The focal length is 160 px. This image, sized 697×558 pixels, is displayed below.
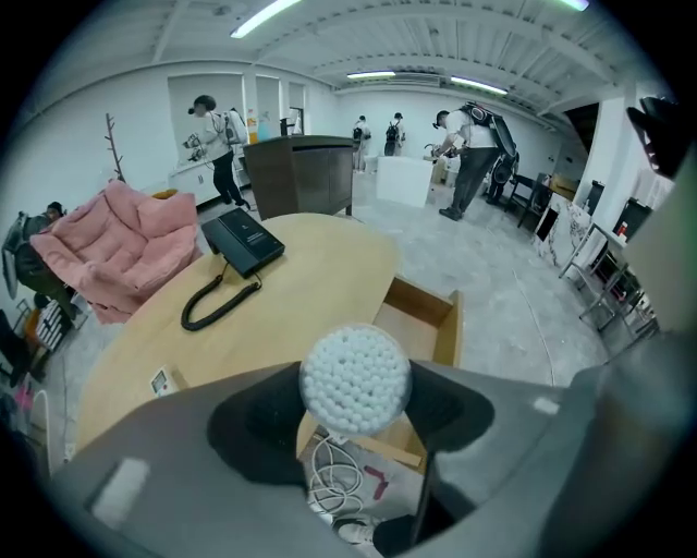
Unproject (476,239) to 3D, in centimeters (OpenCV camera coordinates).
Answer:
(132.9, -45.3, 146.6)

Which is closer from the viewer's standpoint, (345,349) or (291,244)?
(345,349)

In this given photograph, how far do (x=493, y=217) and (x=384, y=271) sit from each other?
311.3 centimetres

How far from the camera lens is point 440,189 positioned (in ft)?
10.345

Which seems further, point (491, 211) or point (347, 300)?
point (491, 211)

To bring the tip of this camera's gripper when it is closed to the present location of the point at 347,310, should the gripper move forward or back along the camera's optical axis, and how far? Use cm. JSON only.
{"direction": "forward", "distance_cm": 16.1}

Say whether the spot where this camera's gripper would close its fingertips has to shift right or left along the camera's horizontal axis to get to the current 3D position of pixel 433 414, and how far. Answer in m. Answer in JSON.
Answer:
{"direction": "right", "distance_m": 0.032}

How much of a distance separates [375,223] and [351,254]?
1.296 metres

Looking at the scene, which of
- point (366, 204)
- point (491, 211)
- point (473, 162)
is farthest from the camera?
point (491, 211)

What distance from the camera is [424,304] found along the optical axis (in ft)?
1.293

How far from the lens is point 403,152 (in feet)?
12.211

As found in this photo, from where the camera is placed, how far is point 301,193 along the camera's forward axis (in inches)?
36.57

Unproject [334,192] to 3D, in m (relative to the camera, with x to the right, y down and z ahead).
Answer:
(-0.131, -0.742, 1.258)

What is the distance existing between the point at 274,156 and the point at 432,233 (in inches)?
57.05

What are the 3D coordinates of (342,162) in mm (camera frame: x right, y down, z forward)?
(-68, -981, 1180)

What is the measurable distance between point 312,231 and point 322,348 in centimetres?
43.4

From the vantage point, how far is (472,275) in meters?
1.050

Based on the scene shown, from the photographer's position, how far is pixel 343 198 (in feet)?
4.686

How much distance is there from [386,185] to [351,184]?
859 mm

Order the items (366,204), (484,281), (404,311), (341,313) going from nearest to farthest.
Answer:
(341,313)
(404,311)
(484,281)
(366,204)

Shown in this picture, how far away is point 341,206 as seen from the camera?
1.436 meters

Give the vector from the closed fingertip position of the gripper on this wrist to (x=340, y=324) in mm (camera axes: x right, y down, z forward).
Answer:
(-24, 13, 141)

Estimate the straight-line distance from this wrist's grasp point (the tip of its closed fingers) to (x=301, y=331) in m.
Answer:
0.154

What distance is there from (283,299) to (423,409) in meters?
0.269

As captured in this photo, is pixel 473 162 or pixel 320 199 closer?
pixel 320 199

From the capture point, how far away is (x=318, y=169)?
975 millimetres

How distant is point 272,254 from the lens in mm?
342
